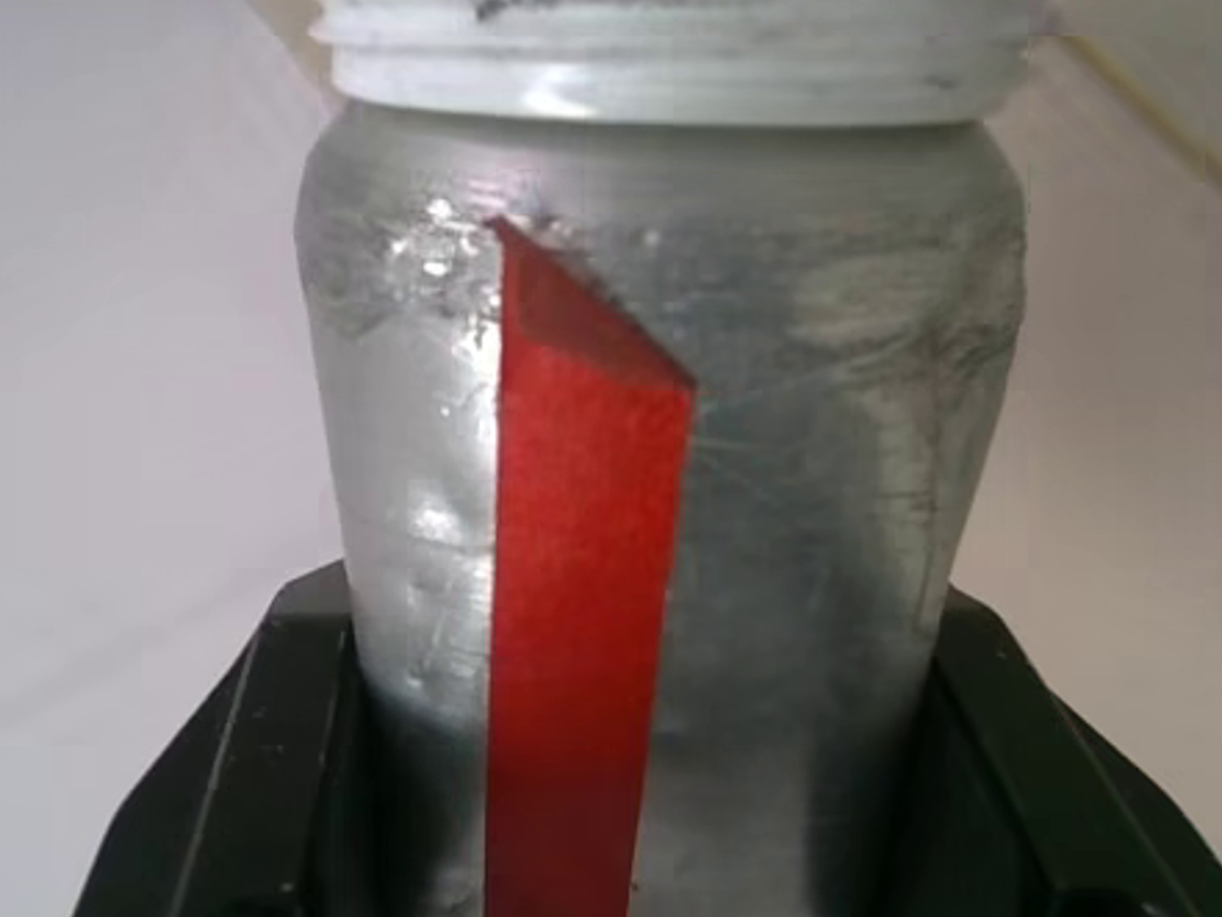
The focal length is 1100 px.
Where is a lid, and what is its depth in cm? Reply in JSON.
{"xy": [752, 31], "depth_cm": 5.4}
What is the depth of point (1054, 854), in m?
0.061
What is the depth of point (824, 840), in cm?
7.2
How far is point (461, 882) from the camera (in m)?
0.074
